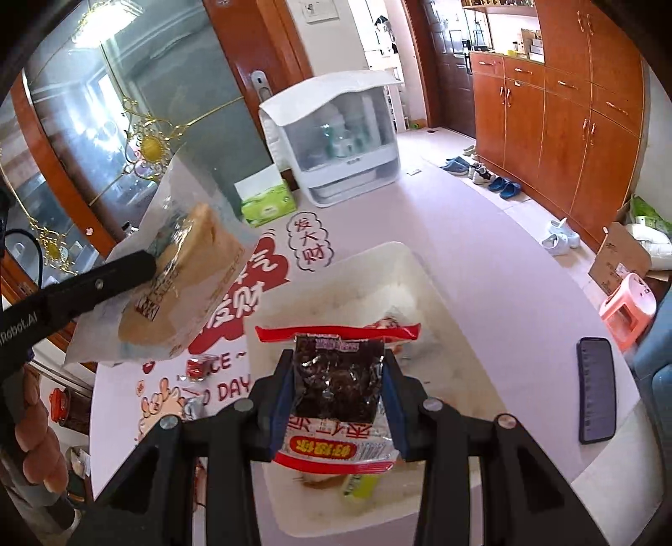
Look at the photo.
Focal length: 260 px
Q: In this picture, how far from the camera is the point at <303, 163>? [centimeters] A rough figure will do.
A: 50 centimeters
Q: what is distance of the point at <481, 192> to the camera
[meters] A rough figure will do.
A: 1.62 meters
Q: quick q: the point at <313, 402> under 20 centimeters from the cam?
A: Yes
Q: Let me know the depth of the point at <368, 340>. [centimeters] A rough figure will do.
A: 11 centimeters
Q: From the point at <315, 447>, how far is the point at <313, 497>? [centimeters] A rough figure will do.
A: 23 centimeters
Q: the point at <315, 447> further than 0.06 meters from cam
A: Yes
